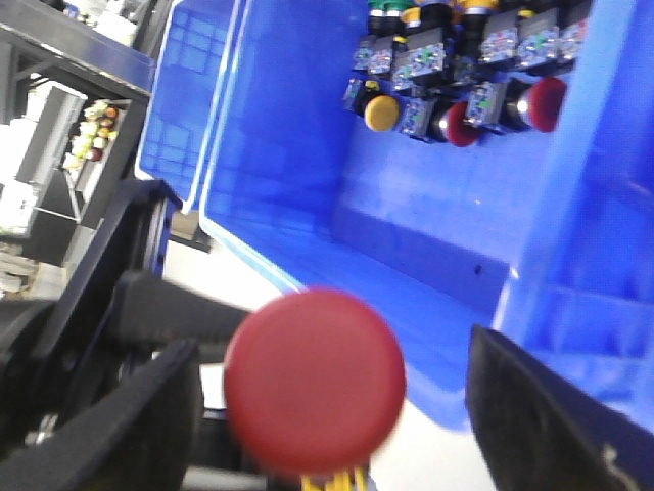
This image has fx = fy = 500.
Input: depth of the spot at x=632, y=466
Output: Relative to the camera, the spot at x=632, y=466 sits at a depth of 64 mm.
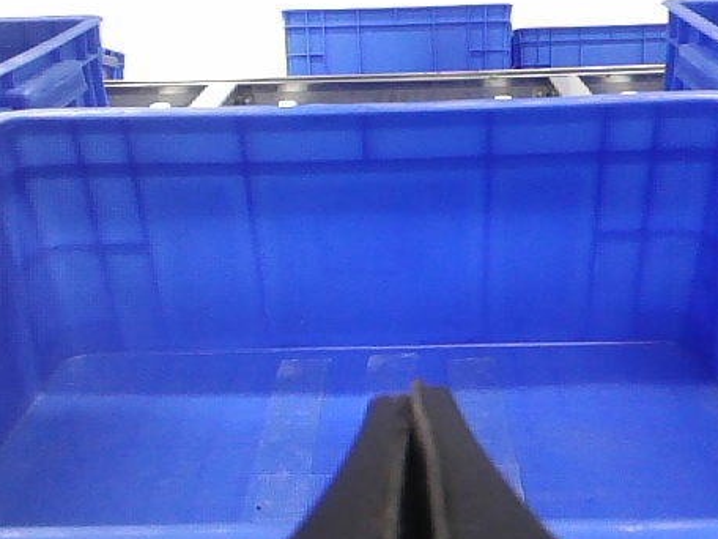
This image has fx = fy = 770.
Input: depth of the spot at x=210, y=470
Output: Relative to the camera, the spot at x=210, y=470 sits at a depth of 403 mm.
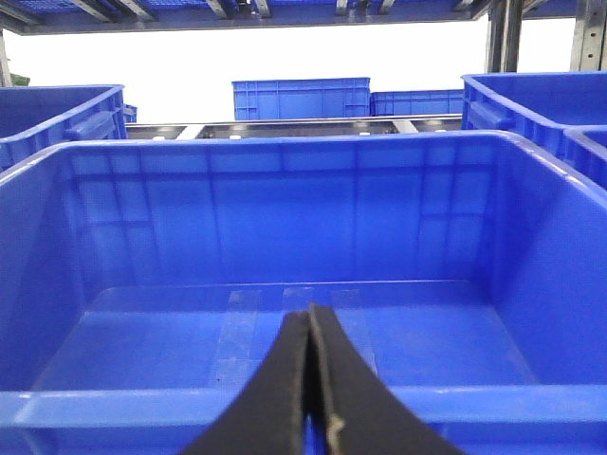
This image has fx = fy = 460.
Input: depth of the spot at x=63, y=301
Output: Relative to the camera, the spot at x=63, y=301 sits at a depth of 416 mm.
